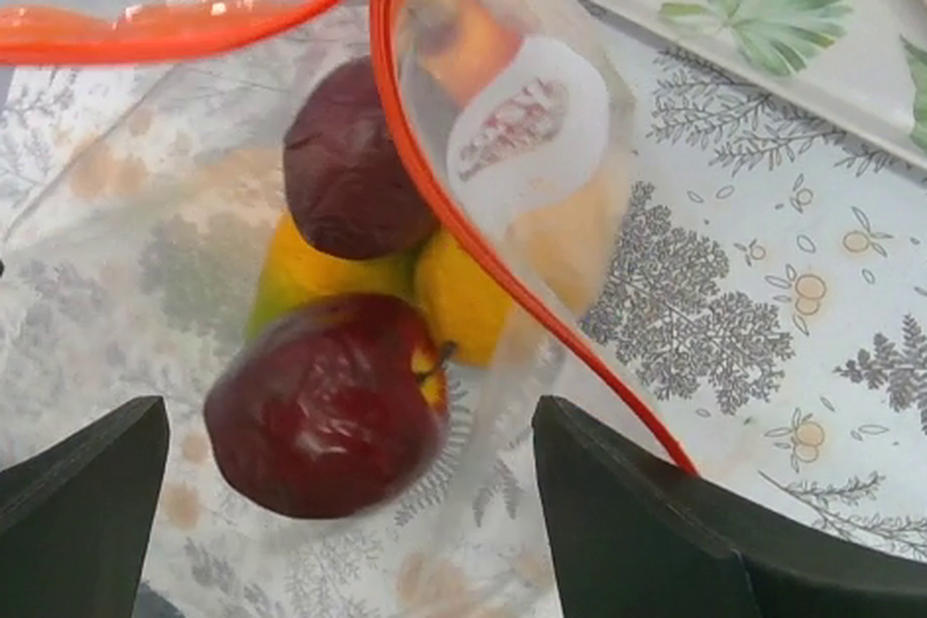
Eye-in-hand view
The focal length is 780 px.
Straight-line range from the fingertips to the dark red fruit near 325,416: 3 in.
